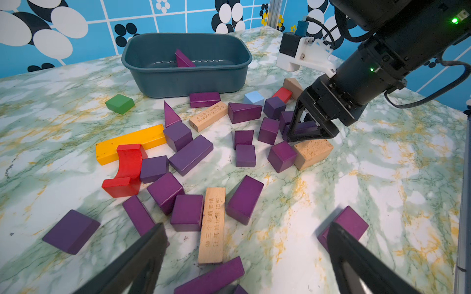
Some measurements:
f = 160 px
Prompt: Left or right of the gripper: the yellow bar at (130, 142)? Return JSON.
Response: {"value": "left"}

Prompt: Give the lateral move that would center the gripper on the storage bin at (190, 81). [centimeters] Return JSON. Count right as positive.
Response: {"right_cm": -10.2}

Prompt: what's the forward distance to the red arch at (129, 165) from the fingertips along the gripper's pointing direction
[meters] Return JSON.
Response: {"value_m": 0.119}

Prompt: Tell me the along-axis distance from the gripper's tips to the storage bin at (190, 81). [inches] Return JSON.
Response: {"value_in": 10.6}

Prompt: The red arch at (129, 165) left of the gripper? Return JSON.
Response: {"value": true}

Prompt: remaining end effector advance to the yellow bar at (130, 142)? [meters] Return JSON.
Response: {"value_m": 0.152}

